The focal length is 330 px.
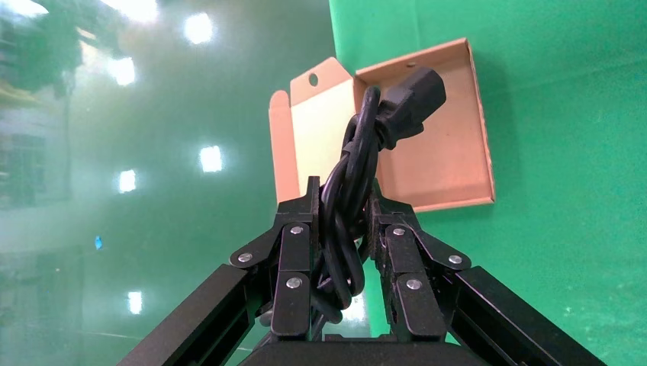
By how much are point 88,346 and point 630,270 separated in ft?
4.142

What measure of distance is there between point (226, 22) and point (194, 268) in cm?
56.1

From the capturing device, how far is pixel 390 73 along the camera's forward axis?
0.544 m

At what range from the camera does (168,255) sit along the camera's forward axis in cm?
81.2

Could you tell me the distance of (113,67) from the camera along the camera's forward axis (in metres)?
0.910

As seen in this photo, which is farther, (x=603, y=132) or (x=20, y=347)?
(x=20, y=347)

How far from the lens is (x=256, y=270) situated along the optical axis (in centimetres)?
10.6

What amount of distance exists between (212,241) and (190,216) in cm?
8.7

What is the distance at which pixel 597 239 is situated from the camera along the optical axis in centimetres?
43.5

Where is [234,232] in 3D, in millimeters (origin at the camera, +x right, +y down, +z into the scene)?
(-194, 98, 719)

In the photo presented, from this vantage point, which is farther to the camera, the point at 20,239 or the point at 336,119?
the point at 20,239

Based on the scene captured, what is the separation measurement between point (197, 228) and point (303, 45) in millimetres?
466

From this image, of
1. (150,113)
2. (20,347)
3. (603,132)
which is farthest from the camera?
(20,347)

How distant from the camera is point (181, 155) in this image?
79.1cm

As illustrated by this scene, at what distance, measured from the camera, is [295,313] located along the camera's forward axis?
8.5 centimetres

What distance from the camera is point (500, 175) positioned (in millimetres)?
489

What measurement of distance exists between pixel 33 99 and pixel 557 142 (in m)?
1.466

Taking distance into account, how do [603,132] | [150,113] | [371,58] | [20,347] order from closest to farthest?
[603,132] < [371,58] < [150,113] < [20,347]

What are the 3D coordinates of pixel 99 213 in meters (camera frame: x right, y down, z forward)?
(-0.641, 0.075, 0.939)

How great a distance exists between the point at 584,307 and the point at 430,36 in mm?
452

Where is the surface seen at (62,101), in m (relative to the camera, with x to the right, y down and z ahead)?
(-0.814, -0.266, 1.024)

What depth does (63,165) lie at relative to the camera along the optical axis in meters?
1.022

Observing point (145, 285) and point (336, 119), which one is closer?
point (336, 119)
